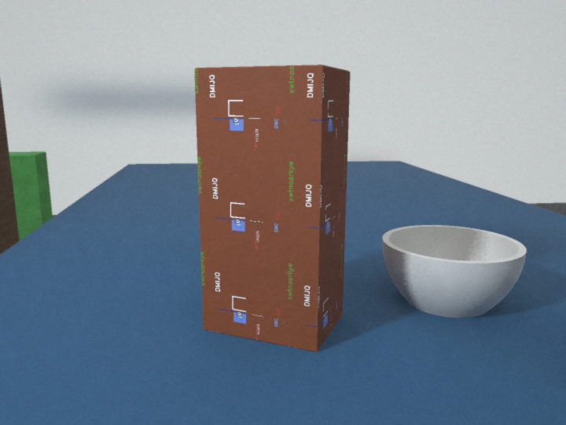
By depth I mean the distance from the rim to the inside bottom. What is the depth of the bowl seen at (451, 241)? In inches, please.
1.6 inches
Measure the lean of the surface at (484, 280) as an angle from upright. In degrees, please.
10°
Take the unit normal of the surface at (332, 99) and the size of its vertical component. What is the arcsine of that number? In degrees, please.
0°
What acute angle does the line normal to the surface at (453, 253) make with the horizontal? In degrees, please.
20°
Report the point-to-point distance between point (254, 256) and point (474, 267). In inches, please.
5.4 inches
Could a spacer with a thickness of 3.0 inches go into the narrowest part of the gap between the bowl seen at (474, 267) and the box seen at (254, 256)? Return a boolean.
False
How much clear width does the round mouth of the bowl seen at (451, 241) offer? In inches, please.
3.5 inches
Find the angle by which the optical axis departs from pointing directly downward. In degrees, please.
77°
